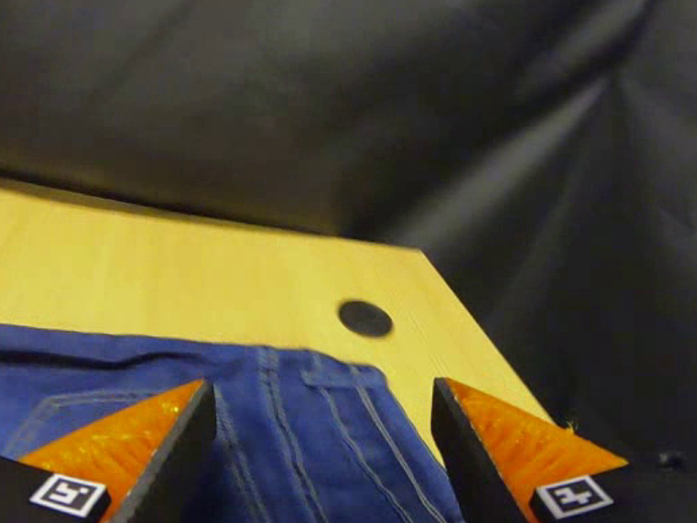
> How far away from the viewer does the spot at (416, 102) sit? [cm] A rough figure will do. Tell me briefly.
The spot at (416, 102) lies at roughly 40 centimetres from the camera.
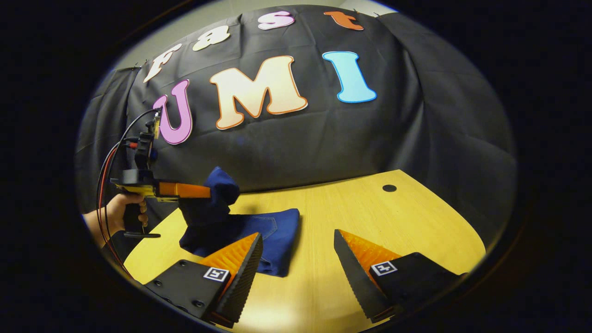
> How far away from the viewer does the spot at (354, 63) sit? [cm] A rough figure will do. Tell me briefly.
The spot at (354, 63) lies at roughly 40 centimetres from the camera.
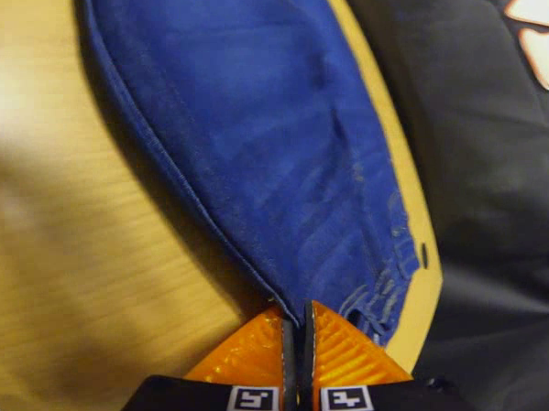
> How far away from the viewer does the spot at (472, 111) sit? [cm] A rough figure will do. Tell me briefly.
The spot at (472, 111) lies at roughly 46 centimetres from the camera.
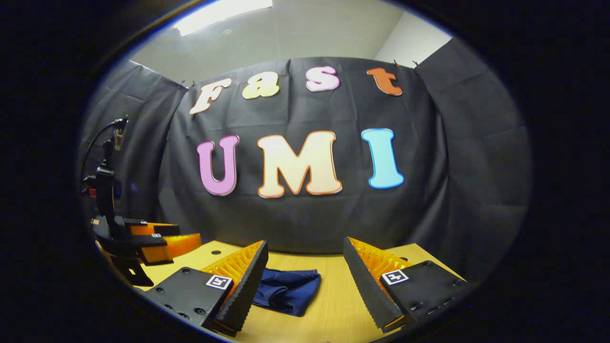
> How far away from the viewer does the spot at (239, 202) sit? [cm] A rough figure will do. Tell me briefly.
The spot at (239, 202) lies at roughly 65 centimetres from the camera.
